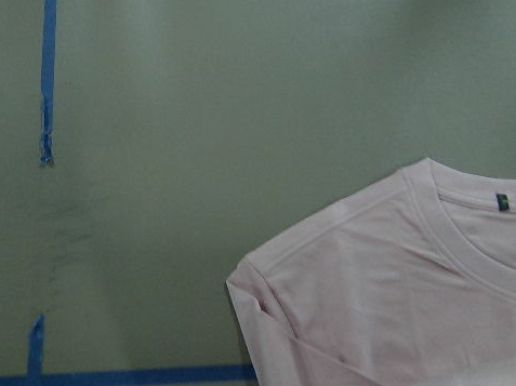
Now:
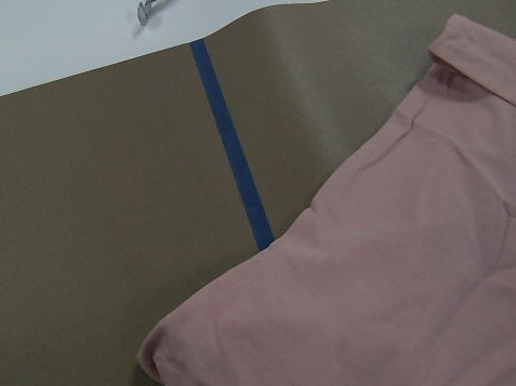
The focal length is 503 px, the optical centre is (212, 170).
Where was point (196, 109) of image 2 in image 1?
out of view
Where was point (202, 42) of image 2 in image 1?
out of view
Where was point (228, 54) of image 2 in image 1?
out of view
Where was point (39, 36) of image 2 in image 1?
out of view
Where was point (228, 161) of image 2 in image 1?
out of view
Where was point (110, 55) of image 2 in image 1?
out of view
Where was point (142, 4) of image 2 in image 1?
out of view
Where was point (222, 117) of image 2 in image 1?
out of view
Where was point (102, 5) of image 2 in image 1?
out of view
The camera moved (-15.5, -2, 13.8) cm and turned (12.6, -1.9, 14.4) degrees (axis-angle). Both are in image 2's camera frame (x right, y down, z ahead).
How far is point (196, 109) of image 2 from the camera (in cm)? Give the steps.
Match in image 1: out of view, so can't triangulate
Depth: about 32.1 cm
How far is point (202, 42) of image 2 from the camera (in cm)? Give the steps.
Match in image 1: out of view, so can't triangulate
Depth: about 34.4 cm
